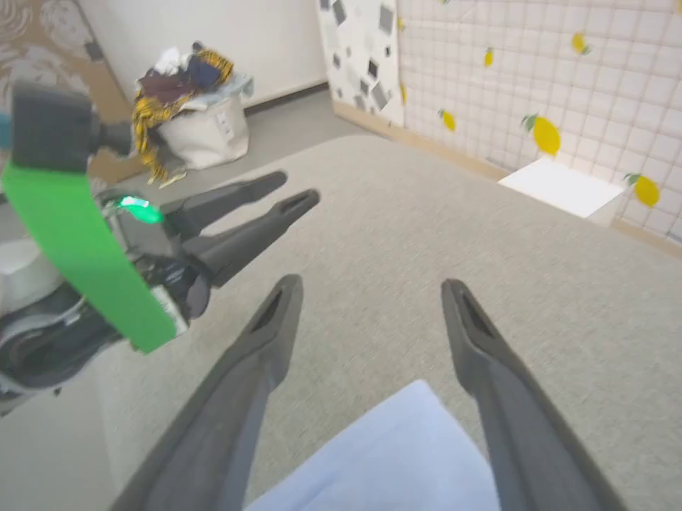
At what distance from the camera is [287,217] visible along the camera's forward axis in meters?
0.203

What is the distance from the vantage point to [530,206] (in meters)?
0.377

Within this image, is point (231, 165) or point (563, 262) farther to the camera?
point (231, 165)

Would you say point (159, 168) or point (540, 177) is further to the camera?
point (159, 168)

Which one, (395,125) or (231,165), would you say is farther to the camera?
(231,165)

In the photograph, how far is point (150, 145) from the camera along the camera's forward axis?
1341 mm

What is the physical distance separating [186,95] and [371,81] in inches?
25.98

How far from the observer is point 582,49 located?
639 millimetres

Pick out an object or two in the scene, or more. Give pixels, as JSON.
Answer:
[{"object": "blue cloth", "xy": [393, 461]}]

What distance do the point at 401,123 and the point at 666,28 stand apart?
780 mm

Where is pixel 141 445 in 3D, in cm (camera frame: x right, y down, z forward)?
(-14.0, 13.3, 24.8)

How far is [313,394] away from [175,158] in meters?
1.568

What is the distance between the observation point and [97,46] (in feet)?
3.952

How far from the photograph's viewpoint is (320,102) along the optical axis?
5.841ft

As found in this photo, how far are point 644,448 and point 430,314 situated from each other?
15.4 cm

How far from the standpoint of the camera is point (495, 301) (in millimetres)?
283

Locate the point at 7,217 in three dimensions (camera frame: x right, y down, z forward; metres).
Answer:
(-1.455, -0.166, 1.535)

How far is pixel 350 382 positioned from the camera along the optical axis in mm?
255
